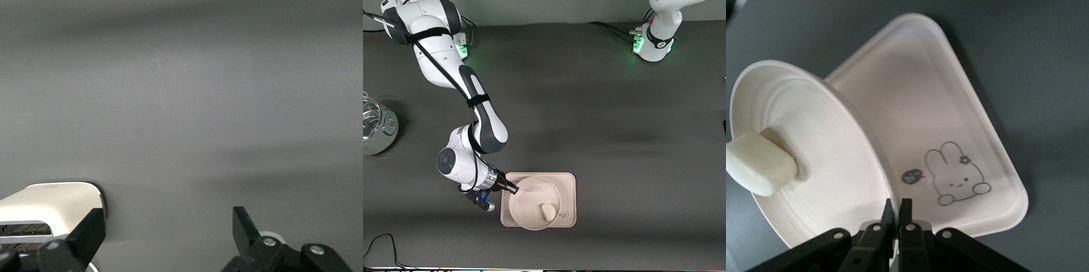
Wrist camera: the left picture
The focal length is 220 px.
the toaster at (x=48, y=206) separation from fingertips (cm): 38.3
